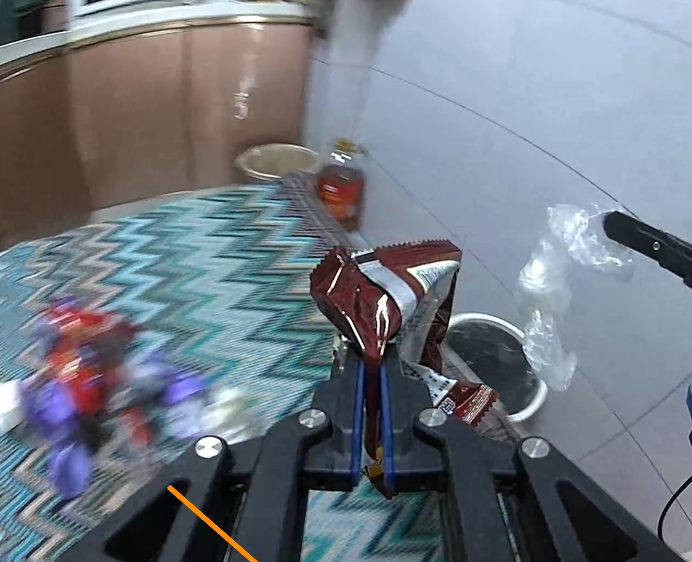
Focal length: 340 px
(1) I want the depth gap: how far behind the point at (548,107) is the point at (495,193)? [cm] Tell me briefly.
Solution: Close to 18.1 cm.
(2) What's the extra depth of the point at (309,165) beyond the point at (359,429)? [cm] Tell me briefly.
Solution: Something like 104.1 cm.
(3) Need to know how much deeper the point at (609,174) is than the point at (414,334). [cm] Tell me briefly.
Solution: Something like 26.1 cm.
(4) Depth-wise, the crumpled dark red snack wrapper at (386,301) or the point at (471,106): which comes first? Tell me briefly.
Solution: Pretty sure it's the crumpled dark red snack wrapper at (386,301).
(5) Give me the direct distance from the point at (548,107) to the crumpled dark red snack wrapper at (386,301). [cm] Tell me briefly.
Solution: Looks like 58.0 cm.
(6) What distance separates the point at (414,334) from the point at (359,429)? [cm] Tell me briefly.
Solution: Roughly 6.0 cm in a straight line.
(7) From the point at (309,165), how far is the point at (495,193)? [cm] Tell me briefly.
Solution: Close to 69.1 cm.
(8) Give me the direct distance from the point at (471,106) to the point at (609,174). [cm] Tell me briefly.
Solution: I'd say 35.7 cm.
